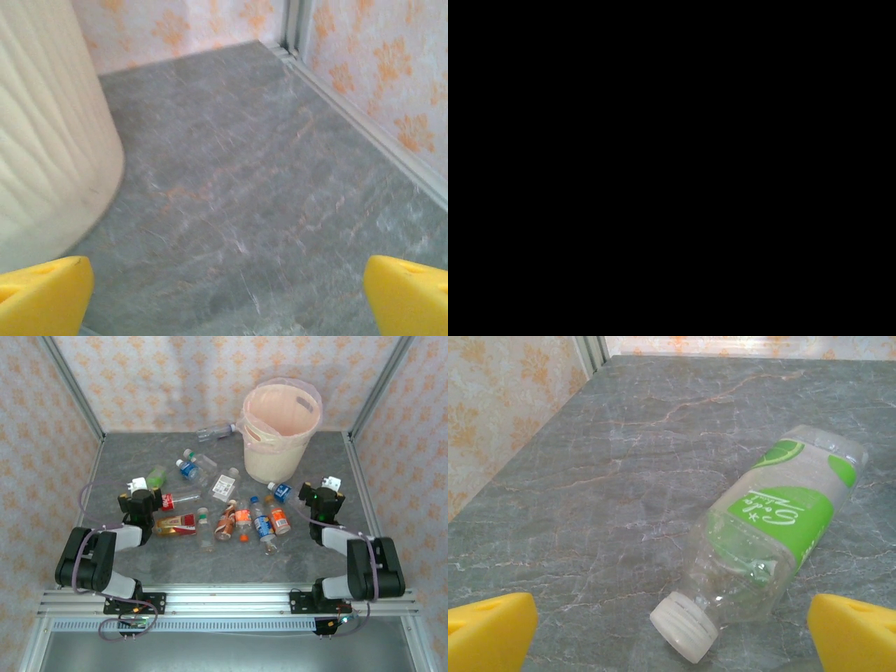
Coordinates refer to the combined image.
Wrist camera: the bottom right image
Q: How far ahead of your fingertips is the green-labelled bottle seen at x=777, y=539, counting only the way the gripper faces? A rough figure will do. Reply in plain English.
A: Roughly 44 mm ahead of the tips.
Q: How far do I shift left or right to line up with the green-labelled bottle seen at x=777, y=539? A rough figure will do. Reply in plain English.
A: About 51 mm right, I think.
